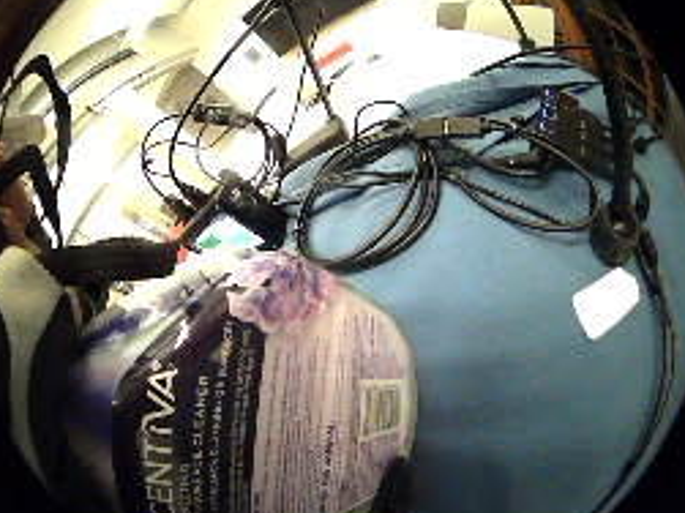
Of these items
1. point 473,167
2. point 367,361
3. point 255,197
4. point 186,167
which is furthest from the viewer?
point 186,167

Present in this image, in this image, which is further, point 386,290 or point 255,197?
point 255,197

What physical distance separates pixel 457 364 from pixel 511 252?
7.1 centimetres

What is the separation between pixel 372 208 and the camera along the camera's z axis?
182 millimetres

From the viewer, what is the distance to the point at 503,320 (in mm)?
87

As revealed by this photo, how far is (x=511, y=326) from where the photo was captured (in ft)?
0.273

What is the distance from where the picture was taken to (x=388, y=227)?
0.137 meters

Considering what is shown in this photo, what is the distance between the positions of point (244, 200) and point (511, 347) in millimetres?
259

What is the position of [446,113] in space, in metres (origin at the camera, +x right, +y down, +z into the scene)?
(0.105, -0.145, 0.167)

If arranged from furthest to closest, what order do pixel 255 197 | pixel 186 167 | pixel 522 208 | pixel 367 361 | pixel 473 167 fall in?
pixel 186 167, pixel 255 197, pixel 473 167, pixel 522 208, pixel 367 361

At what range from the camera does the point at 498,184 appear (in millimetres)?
123

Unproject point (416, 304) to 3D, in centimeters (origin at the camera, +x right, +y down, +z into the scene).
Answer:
(4.6, 2.9, 12.2)

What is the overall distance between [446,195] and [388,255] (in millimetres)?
65

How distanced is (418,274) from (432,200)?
2.22 inches

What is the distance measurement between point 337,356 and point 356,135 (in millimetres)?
228

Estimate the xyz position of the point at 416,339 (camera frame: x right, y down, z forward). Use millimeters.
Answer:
(43, 48, 111)

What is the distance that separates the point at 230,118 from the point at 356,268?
0.202 m

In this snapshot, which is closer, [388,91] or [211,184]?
[388,91]

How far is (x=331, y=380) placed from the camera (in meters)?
0.056

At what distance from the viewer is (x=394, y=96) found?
27.9 cm

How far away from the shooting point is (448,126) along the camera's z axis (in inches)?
5.03

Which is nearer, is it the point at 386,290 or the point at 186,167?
the point at 386,290

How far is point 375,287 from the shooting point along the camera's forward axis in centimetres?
14.6
